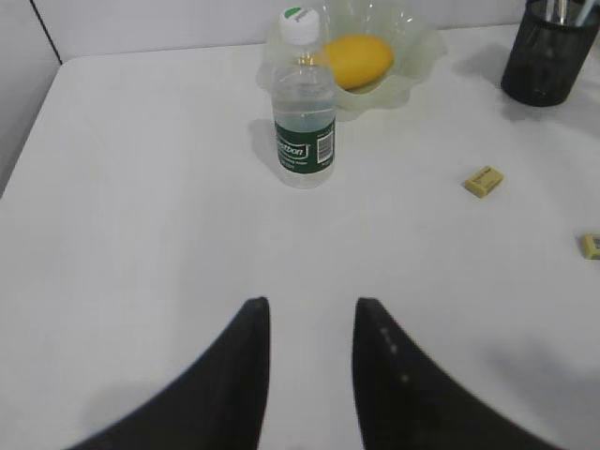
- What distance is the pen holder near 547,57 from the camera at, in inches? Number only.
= 19.8
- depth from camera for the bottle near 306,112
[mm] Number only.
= 401
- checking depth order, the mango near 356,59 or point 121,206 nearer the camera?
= point 121,206
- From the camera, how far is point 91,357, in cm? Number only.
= 35.6
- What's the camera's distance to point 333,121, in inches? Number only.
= 16.6
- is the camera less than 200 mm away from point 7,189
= no
